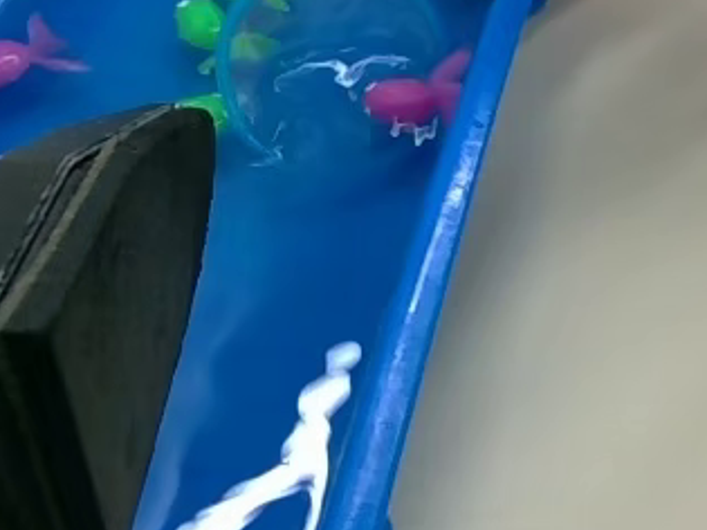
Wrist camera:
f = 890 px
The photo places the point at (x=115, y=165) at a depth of 7.2 cm.
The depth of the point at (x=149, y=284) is 7.8 cm.
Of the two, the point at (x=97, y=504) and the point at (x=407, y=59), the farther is the point at (x=407, y=59).
